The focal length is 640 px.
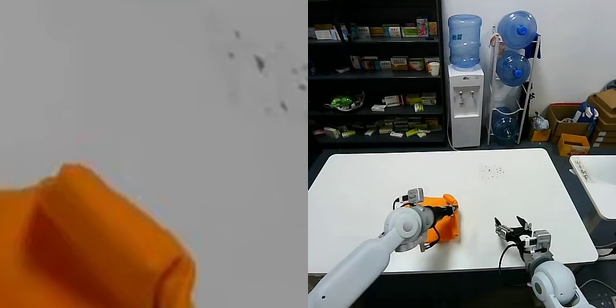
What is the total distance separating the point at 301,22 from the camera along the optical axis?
587 millimetres

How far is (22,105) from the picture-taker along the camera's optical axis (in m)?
0.364

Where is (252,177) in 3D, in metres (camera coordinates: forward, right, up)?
(0.428, 0.066, -0.016)

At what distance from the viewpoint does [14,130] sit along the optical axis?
0.350m

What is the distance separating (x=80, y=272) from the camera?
27.6cm

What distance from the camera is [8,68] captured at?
376 mm

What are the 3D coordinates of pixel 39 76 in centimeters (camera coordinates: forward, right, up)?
(38.4, -6.9, 4.6)

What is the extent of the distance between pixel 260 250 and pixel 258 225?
0.061ft

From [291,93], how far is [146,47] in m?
0.132

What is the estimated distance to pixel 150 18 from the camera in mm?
474

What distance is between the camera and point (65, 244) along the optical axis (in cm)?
28.1

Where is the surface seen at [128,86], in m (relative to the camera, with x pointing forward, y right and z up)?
(0.420, -0.017, 0.044)

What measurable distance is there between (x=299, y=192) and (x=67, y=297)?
0.729 ft

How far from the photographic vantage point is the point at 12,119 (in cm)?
35.4

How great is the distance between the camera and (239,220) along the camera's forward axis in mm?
398

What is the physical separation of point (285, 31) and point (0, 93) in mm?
295

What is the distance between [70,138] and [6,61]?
6.1 cm
